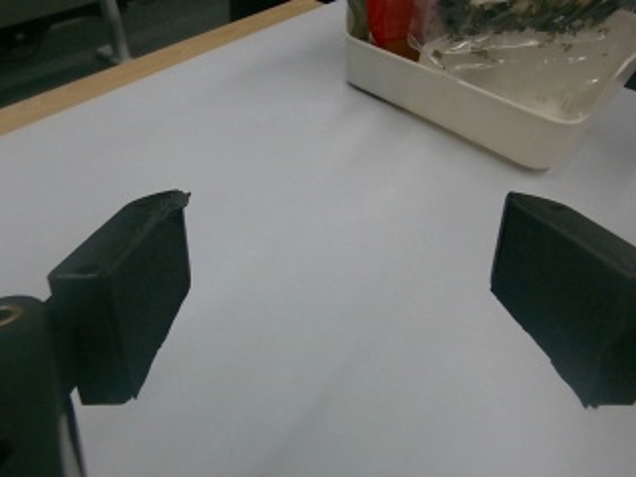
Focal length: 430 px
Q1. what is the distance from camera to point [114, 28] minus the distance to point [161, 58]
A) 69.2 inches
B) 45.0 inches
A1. B) 45.0 inches

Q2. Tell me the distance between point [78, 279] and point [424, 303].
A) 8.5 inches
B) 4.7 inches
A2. A) 8.5 inches

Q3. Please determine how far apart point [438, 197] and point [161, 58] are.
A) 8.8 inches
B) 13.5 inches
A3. B) 13.5 inches

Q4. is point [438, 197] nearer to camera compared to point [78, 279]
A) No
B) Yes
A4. A) No

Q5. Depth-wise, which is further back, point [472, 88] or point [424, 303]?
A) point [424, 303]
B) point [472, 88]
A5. B) point [472, 88]

